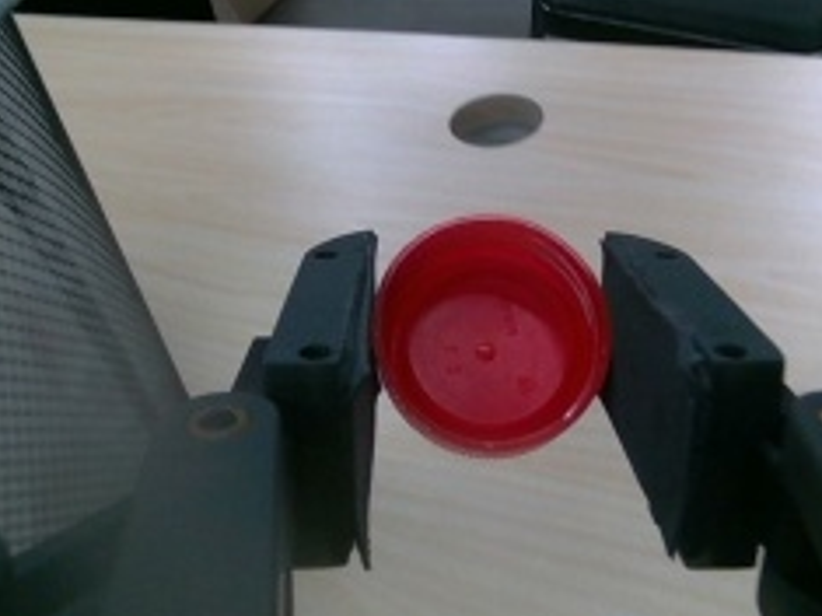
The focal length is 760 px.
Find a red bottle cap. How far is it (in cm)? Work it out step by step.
Position in the image: (487, 337)
Endpoints: (493, 218), (493, 456)
Span in pixels = 456 − 218 = 238 px
Real span ≈ 2.9 cm
Depth = focal length × real span ÷ span in pixels = 760 × 2.9 ÷ 238 = 9.3 cm
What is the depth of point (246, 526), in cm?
5.6
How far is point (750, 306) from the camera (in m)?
0.29
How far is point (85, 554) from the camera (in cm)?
6.4
